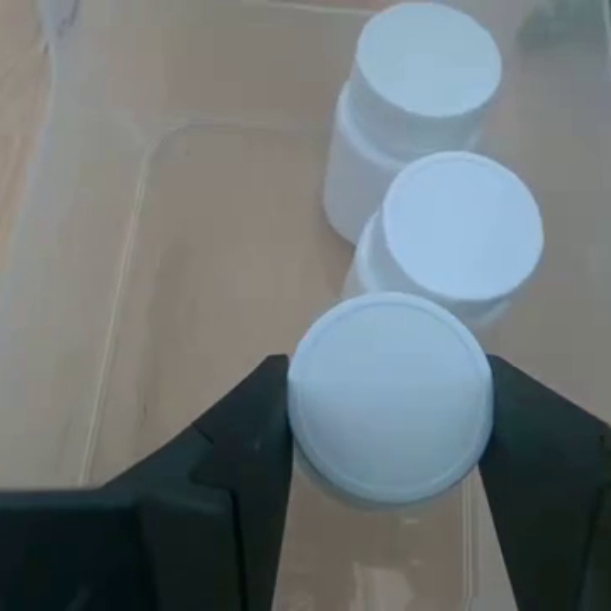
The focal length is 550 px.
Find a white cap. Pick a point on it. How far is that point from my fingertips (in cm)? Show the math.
Where the fingertips would meet: pixel (373, 398), depth ≈ 10.9 cm
White cap: pixel (387, 372), depth ≈ 8.9 cm
Ahead = object depth - fingertip depth = 8.9 - 10.9 = -2.0 cm
Right of the fingertips ≈ 0.0 cm
Down from the fingertips ≈ -0.8 cm
Straight-line distance = √(ahead² + right² + down²) = √((-2.0)² + 0.0² + (-0.8)²) = 2.2 cm
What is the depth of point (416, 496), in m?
0.084
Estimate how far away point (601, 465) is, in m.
0.064
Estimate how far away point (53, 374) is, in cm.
17.0
